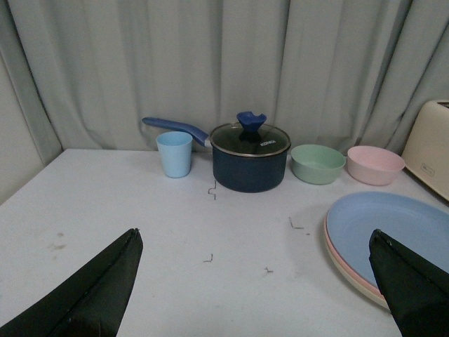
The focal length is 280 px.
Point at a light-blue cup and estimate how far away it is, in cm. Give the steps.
Pixel: (173, 143)
Endpoints: (174, 131), (174, 177)
Size in pixels = 177 - 131 = 46 px
True size ≈ 10.3 cm
Distance from the camera = focal length * true size / size in pixels = 280 * 10.3 / 46 = 62.7 cm
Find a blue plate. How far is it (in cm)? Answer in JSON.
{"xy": [418, 225], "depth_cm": 47.0}
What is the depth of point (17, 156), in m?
0.581
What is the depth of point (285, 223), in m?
0.497
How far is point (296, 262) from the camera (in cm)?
42.1
